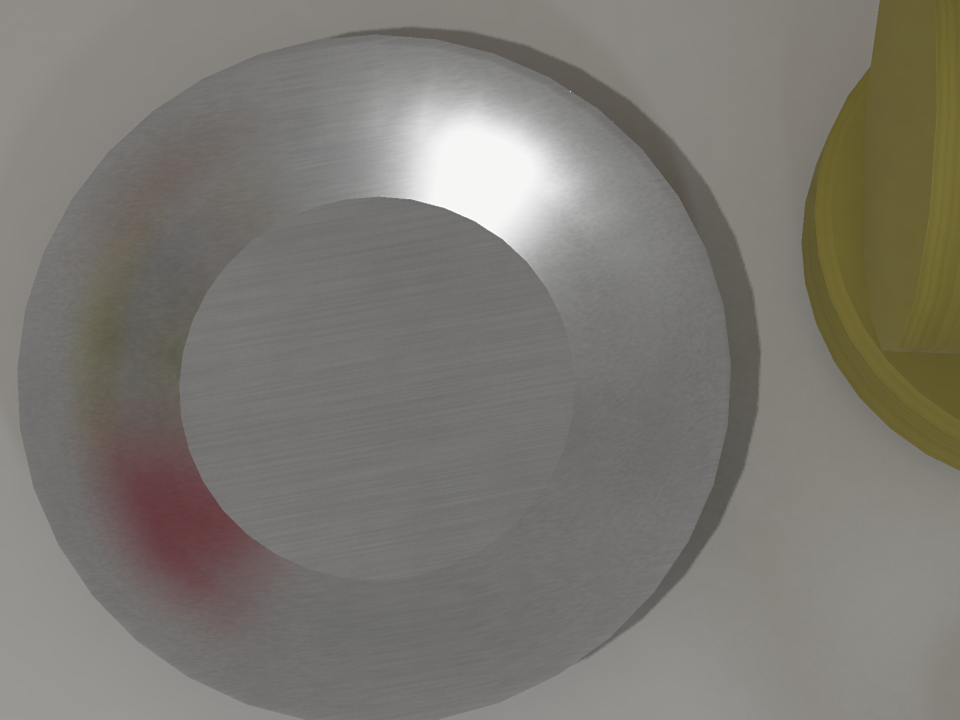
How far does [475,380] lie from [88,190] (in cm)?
12.3

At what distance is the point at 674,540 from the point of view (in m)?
0.66

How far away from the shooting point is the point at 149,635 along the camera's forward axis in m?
0.65

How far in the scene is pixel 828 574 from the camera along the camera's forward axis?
0.68 meters

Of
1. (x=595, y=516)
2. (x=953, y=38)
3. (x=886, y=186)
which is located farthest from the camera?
(x=595, y=516)

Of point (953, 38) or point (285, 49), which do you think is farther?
point (285, 49)

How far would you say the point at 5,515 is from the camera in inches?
26.75

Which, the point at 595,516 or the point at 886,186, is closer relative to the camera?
the point at 886,186

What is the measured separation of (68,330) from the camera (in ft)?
2.21

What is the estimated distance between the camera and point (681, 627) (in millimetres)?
672

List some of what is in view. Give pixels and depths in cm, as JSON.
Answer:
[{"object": "plate", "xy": [374, 379], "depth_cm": 68.6}]

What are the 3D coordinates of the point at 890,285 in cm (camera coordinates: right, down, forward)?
(10.6, -1.9, 61.4)

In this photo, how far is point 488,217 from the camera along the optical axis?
2.289 feet

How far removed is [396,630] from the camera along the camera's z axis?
2.169ft

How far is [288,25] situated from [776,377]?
0.593 feet

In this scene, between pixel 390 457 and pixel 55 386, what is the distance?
97 mm

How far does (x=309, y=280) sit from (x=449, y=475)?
71mm

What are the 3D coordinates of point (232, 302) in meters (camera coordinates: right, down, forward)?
(-0.072, -0.017, 0.692)
